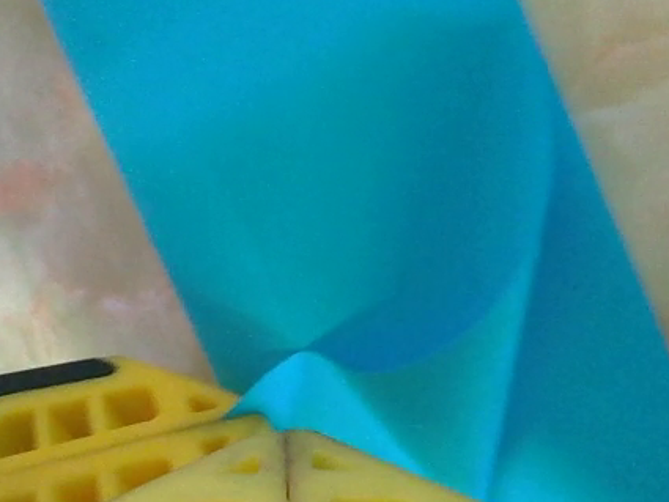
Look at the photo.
Pixel (657, 93) sits 6.9 cm from the camera.
In this photo, of pixel (468, 466) and pixel (118, 96), the more distant one is pixel (118, 96).
The distance between the lens and pixel (232, 369) is 14.2 cm.
The estimated depth of pixel (438, 369) from the camera is 10.2 cm.
The photo places pixel (463, 104) at a depth of 8.4 cm.
Pixel (515, 299) sits 8.9 cm from the camera.
The straight-line distance between pixel (463, 104) and pixel (118, 96) is 8.6 cm.
Measured in 3D, the distance from pixel (515, 299) to pixel (438, 369) is 2.0 cm.
